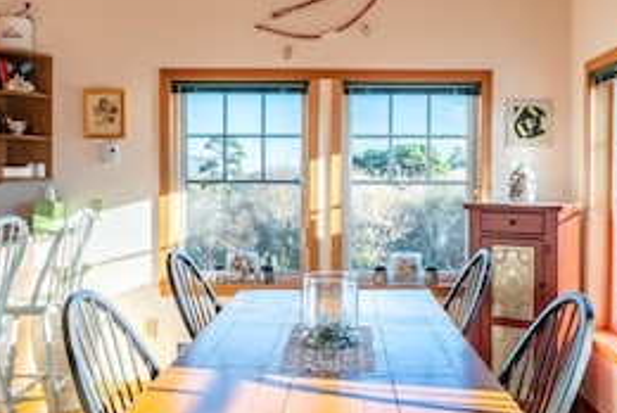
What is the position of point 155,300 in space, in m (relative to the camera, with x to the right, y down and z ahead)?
(-0.94, 0.58, 4.92)

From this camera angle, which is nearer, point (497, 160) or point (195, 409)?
point (195, 409)

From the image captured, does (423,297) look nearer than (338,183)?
Yes

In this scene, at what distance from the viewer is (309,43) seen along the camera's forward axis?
15.7 ft

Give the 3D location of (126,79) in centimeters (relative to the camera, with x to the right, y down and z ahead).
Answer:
(-112, -79, 486)

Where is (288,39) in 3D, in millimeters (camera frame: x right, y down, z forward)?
(-117, -1039, 4797)

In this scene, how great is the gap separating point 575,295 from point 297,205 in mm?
3051

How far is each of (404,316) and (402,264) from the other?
210cm

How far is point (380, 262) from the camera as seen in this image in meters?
4.95

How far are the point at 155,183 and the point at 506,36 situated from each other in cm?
237

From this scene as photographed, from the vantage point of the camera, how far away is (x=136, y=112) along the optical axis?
16.0 ft

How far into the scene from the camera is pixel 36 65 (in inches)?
191

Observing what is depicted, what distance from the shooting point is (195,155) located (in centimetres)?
500

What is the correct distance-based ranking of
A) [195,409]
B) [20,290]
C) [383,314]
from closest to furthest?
[195,409], [383,314], [20,290]

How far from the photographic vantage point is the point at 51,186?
491 cm

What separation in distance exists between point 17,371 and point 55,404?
889 millimetres

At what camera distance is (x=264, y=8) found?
4.79 metres

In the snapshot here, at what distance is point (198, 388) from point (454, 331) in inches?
37.1

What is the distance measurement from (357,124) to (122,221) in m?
1.59

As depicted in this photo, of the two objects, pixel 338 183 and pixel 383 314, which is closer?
pixel 383 314

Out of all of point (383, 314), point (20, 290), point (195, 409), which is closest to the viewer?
point (195, 409)

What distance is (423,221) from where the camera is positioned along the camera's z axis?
4.94 m

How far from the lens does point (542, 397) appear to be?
2.12 metres
